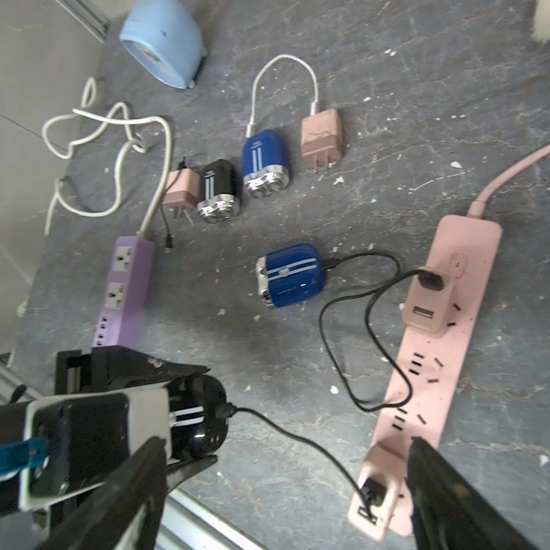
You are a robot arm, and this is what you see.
**Question:** Is my hand nearer to the pink power strip located at <467, 237> or to the purple power strip located at <118, 327>?
**Answer:** The pink power strip.

